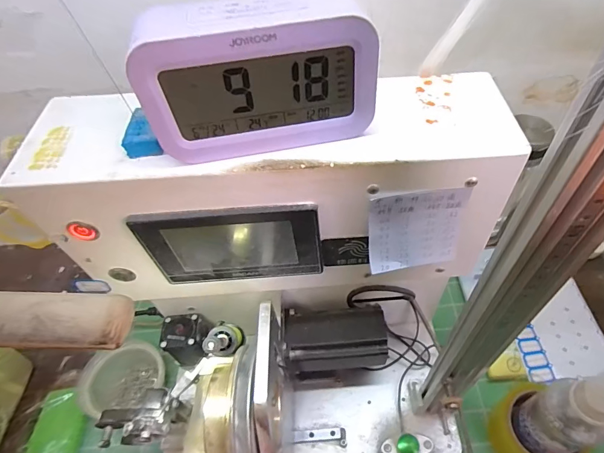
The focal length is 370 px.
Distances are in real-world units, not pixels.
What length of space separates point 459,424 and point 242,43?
44.6 centimetres

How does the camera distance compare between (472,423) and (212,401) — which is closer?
(212,401)

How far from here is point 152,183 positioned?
0.867 ft

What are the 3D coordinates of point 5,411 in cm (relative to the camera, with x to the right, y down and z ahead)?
(-36.9, 23.4, 48.9)

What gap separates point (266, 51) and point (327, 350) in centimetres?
29.8

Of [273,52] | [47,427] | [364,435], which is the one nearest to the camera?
[273,52]

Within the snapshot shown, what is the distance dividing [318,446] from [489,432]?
0.697 feet

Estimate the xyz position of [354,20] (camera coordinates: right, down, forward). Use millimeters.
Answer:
(29, -109, 207)

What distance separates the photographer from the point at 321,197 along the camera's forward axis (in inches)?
10.69

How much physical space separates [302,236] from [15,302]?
17.5 centimetres

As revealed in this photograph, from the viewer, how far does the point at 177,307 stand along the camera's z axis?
45.8cm

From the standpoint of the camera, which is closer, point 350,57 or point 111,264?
point 350,57

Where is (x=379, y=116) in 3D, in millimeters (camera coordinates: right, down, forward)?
(57, -79, 274)

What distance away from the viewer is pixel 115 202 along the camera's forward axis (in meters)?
0.279

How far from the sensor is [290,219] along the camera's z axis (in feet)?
0.915

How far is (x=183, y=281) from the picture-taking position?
0.344 metres

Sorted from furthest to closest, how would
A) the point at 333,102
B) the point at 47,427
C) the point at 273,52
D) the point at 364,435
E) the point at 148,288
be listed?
the point at 47,427, the point at 364,435, the point at 148,288, the point at 333,102, the point at 273,52

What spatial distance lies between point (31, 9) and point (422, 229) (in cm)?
46.0

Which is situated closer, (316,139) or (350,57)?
(350,57)

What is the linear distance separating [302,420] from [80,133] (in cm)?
37.2

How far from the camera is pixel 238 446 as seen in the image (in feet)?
0.917

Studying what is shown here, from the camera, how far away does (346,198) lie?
272mm

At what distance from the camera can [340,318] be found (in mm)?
418
